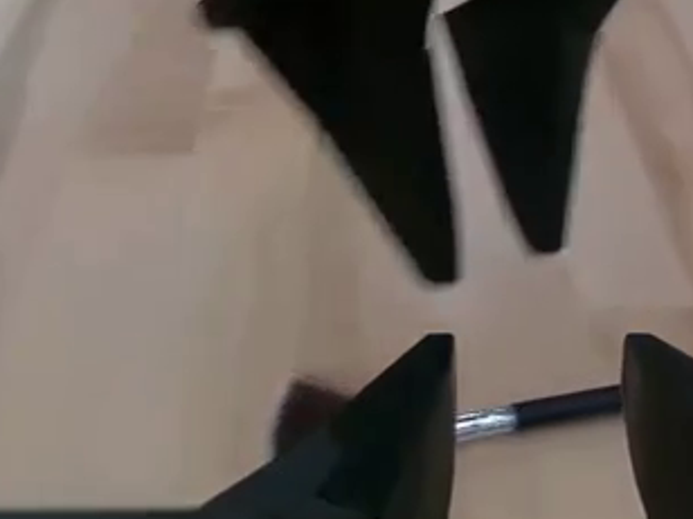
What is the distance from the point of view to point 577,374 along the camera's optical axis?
0.219 meters

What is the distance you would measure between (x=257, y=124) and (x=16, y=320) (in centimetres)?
11.6

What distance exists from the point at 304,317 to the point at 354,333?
0.056 ft

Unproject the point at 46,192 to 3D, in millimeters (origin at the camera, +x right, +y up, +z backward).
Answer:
(-106, 25, -283)

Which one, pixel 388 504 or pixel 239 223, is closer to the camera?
pixel 388 504

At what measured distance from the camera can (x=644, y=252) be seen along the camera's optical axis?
0.827 ft

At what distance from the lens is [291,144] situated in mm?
297

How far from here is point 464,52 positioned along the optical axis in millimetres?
193

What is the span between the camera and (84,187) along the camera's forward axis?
0.284m

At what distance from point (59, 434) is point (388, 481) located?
0.174 m

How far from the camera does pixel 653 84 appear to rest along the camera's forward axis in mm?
321

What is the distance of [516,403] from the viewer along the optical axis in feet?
0.697

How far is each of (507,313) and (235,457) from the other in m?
0.094

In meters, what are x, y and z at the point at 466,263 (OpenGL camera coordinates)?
(0.042, -0.002, -0.251)

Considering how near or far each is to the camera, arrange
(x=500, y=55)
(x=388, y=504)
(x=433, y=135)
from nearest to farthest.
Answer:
(x=388, y=504) → (x=433, y=135) → (x=500, y=55)

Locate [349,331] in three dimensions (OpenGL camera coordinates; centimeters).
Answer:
(0.2, -2.3, -23.5)

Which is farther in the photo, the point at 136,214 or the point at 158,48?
the point at 158,48

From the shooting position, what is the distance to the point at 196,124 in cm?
30.7

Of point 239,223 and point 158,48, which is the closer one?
point 239,223

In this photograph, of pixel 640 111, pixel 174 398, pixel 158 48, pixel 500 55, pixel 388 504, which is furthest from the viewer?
pixel 158 48

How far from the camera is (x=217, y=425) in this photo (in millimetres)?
215

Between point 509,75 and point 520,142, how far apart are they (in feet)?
0.058

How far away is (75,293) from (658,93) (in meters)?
0.253
